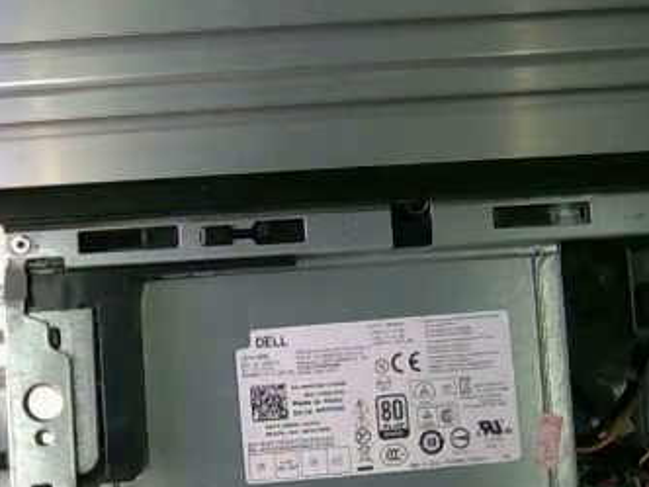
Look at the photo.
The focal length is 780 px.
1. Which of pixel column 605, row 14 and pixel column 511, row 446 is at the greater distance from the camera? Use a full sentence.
Checking pixel column 605, row 14 against pixel column 511, row 446, the farther from the camera turns out to be pixel column 605, row 14.
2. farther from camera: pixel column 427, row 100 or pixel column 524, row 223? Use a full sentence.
When pixel column 427, row 100 and pixel column 524, row 223 are compared by camera distance, the farther is pixel column 427, row 100.
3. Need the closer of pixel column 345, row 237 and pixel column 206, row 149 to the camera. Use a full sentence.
Between pixel column 206, row 149 and pixel column 345, row 237, the nearer to the camera turns out to be pixel column 345, row 237.
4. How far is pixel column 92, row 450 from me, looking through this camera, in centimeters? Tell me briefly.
The camera depth at pixel column 92, row 450 is 19.1cm.
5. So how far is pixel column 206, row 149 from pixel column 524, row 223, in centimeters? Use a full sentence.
The Euclidean distance from pixel column 206, row 149 to pixel column 524, row 223 measures 20.1cm.
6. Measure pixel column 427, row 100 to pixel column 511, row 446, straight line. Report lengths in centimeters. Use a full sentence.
A straight line from pixel column 427, row 100 to pixel column 511, row 446 would be 22.0cm long.
